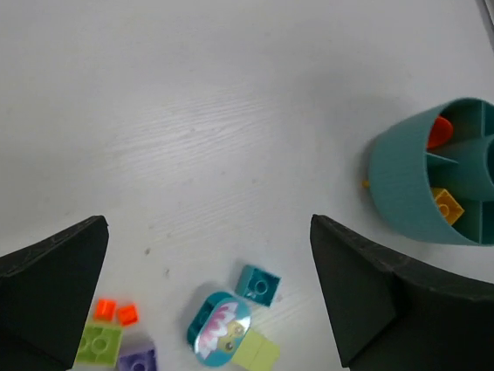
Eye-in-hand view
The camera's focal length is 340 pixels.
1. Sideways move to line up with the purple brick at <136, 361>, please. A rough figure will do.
left by 6cm
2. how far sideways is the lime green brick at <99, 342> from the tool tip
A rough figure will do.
left by 9cm
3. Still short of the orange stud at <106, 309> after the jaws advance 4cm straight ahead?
no
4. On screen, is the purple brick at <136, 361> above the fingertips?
no
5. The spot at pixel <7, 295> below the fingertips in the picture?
yes
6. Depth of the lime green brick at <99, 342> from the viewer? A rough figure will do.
28cm
